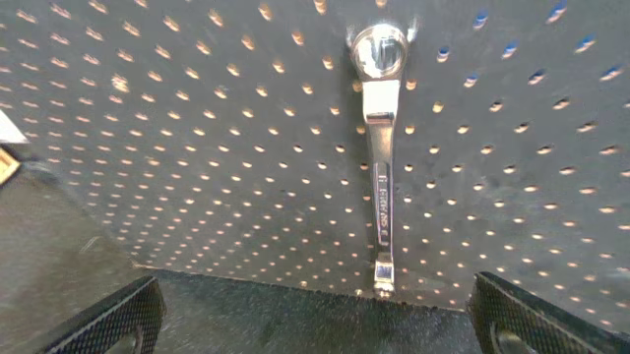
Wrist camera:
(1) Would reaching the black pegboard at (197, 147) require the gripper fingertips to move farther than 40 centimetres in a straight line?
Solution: no
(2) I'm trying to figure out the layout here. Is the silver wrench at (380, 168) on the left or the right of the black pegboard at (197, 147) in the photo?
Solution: right
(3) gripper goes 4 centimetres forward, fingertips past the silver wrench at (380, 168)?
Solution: no
